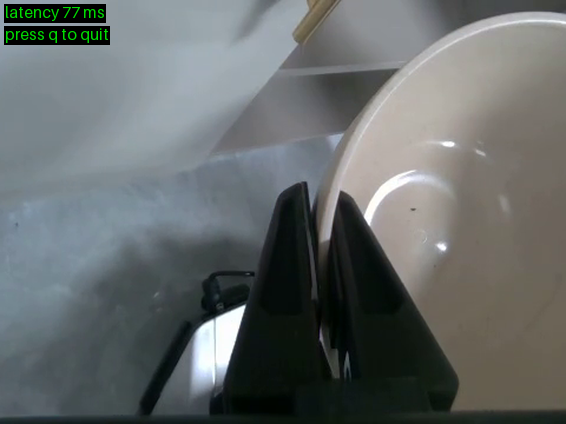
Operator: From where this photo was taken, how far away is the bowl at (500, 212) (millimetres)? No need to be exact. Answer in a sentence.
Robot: The distance between the camera and the bowl at (500, 212) comes out to 172mm.
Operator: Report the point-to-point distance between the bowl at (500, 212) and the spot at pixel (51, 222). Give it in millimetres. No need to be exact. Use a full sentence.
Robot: The vector from the bowl at (500, 212) to the spot at pixel (51, 222) has a length of 654mm.
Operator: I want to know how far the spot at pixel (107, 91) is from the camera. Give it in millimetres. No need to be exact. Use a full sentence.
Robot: Relative to the camera, the spot at pixel (107, 91) sits at a depth of 269mm.
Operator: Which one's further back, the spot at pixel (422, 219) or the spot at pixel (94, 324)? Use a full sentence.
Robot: Of the spot at pixel (422, 219) and the spot at pixel (94, 324), the more distant from the viewpoint is the spot at pixel (94, 324).
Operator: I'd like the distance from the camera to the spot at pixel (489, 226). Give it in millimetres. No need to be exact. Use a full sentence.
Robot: The distance between the lens and the spot at pixel (489, 226) is 173mm.
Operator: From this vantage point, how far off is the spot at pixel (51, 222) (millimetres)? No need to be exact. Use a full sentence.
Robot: The distance from the camera to the spot at pixel (51, 222) is 620mm.
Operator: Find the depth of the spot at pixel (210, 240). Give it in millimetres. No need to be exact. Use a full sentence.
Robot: The range from the camera to the spot at pixel (210, 240) is 739mm.
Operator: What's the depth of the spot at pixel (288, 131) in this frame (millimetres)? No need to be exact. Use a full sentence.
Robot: The distance between the lens and the spot at pixel (288, 131) is 709mm.
